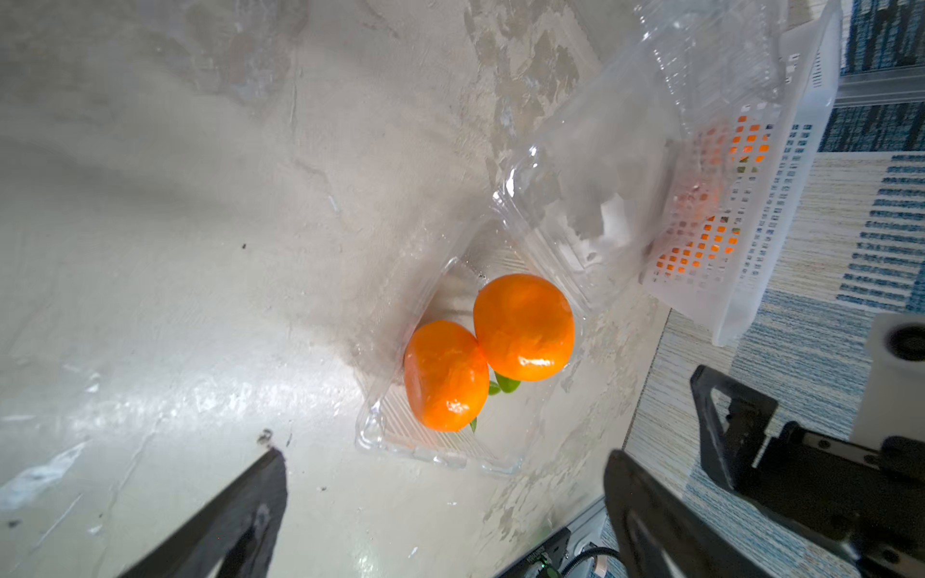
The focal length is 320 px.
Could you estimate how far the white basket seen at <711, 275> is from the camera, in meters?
~0.380 m
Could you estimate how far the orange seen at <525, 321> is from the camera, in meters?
~0.183 m
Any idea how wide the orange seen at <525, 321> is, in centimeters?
~5.8 cm
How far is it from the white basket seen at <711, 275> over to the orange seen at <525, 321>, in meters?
~0.333 m
